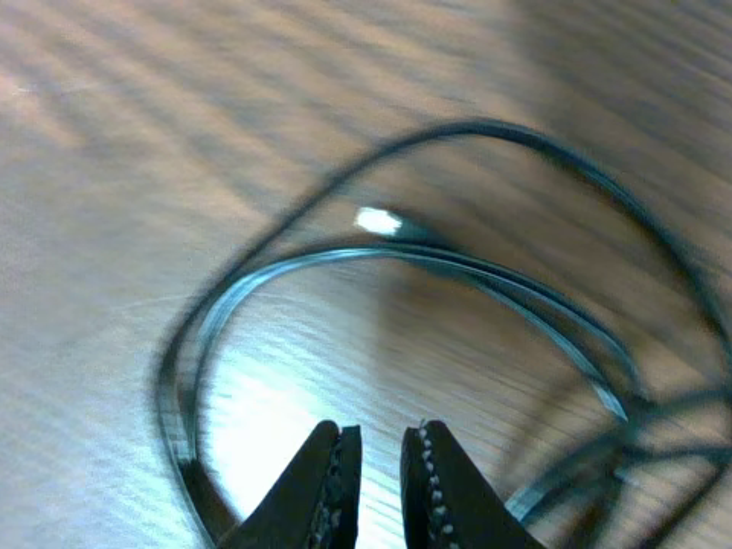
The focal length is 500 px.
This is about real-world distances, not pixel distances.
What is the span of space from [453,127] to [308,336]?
0.072 metres

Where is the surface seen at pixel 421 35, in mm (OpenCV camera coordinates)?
(16, -67, 138)

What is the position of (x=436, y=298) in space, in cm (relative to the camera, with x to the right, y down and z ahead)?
(2.0, 0.7, 13.9)

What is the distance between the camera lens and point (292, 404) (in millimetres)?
143

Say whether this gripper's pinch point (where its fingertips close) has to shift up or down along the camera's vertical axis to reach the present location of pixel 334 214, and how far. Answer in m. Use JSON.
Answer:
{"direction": "up", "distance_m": 0.051}

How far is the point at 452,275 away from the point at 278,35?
84mm

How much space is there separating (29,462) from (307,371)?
0.291ft

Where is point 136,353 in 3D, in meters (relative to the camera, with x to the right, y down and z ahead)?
(-0.067, 0.023, 0.146)

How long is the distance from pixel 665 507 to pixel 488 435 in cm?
5.3

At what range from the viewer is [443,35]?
0.138m

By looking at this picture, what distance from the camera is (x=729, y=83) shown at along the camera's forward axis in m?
0.131

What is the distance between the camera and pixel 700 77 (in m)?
0.132

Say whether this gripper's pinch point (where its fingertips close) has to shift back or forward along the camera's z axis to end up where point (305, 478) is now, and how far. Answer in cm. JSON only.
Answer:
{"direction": "back", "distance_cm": 2.4}

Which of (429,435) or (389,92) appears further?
(389,92)

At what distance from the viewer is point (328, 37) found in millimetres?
141

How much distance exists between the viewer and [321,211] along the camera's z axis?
141mm

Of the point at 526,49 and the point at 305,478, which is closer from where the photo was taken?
the point at 305,478

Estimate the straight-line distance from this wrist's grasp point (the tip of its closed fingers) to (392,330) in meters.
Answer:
0.049

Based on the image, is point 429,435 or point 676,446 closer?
point 429,435

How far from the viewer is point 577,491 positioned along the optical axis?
136 mm

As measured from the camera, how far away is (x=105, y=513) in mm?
148

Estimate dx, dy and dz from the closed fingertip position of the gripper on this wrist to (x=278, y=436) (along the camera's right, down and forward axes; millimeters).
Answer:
(-27, 13, 48)

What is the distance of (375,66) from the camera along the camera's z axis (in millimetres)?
140

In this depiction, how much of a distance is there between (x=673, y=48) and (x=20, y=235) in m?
0.194

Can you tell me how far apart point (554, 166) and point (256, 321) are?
0.309 feet
